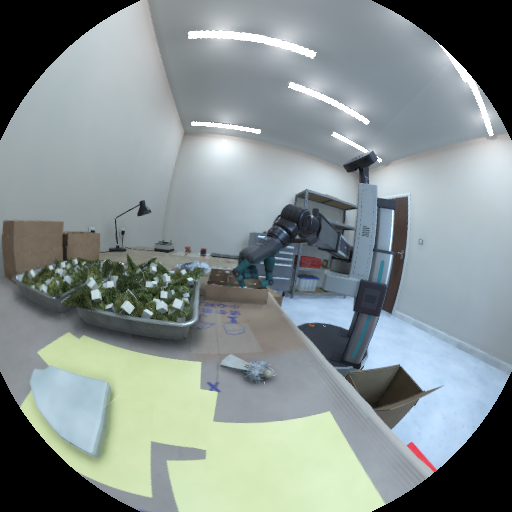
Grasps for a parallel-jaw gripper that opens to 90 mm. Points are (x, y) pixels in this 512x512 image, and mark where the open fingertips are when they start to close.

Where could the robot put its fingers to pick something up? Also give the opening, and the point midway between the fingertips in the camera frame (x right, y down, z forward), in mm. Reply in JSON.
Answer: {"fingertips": [[236, 383], [257, 358]], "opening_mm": 78, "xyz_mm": [-13, 196, 245]}

